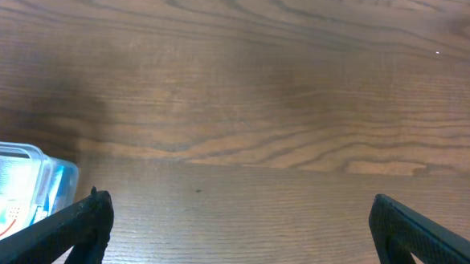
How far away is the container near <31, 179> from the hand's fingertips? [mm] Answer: Approximately 301 millimeters
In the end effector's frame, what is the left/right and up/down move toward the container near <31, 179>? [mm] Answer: 232 millimeters to the left, 108 millimeters down
